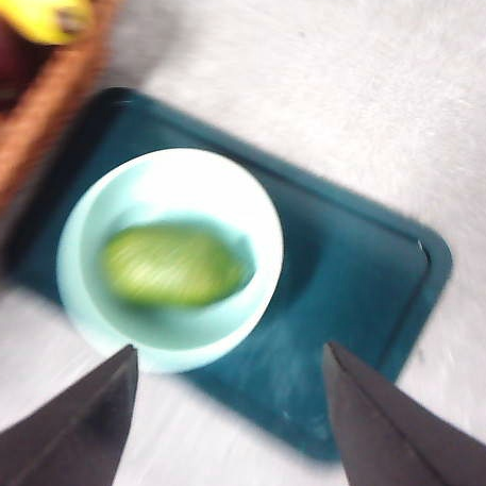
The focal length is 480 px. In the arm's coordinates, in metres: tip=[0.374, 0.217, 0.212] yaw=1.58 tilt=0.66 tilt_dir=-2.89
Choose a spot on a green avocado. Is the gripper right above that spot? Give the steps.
Green avocado: at (177, 266)
Where the gripper would land: (283, 369)
Error right in the picture ≈ -0.053 m
Error up in the picture ≈ 0.053 m
Picture right, in the arm's axes = (cos(yaw), sin(yaw)) = (cos(1.58), sin(1.58)) = (-0.009, 1.000)
Picture up, in the arm's axes = (-sin(yaw), cos(yaw)) = (-1.000, -0.009)
Move = error right × picture right + error up × picture up = -0.053 × (-0.009, 1.000) + 0.053 × (-1.000, -0.009) = (-0.053, -0.053) m
New position = tip + move = (0.374, 0.217) + (-0.053, -0.053) = (0.321, 0.164) m
Length of the move = √((-0.053)² + (-0.053)²) = 0.075 m
Lined up (within 0.02 m)? 0.075 ≥ 0.02, so no
